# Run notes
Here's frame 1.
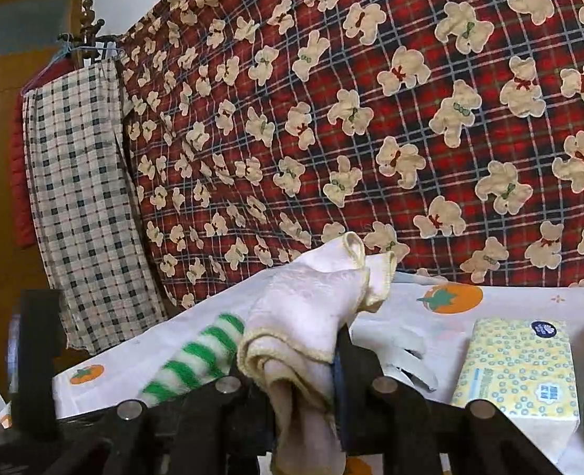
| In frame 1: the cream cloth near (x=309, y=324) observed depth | 10 cm. |
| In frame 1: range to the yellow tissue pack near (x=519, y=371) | 17 cm. |
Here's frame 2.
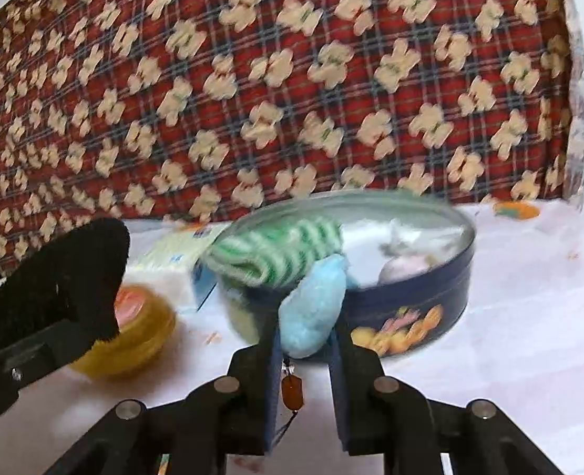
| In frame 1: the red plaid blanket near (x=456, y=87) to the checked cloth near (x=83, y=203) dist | 105 cm. |
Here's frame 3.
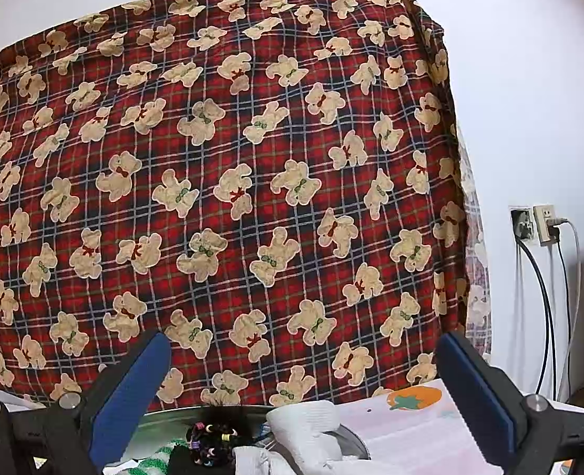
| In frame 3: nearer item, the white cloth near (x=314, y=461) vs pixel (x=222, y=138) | The white cloth near (x=314, y=461). |
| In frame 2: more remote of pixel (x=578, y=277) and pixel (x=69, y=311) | Pixel (x=578, y=277). |
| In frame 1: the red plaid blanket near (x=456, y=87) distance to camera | 33 cm. |
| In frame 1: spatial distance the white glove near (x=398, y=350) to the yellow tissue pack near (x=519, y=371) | 11 cm. |
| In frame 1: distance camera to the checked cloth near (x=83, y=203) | 90 cm. |
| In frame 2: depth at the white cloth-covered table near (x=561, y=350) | 18 cm. |
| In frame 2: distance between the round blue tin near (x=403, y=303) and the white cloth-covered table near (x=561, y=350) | 15 cm. |
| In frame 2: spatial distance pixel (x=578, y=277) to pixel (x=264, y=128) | 50 cm. |
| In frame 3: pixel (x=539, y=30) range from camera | 73 cm. |
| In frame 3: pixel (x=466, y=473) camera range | 21 cm. |
